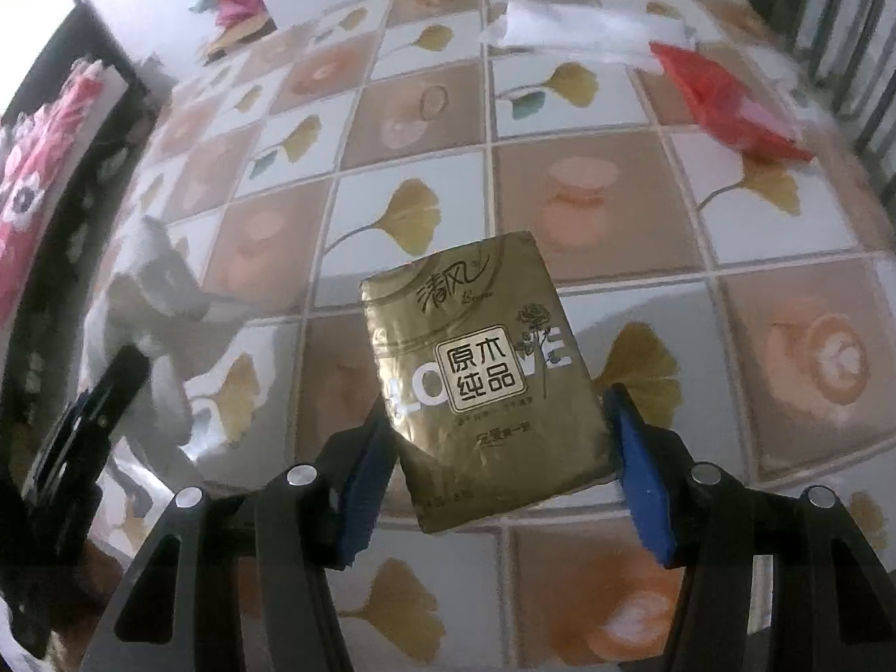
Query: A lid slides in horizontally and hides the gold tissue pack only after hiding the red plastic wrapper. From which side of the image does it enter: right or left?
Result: right
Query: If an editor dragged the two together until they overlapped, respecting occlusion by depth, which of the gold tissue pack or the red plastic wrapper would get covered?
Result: the red plastic wrapper
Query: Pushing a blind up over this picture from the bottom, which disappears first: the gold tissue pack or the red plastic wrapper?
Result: the gold tissue pack
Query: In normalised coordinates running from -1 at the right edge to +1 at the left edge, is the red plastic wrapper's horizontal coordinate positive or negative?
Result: negative
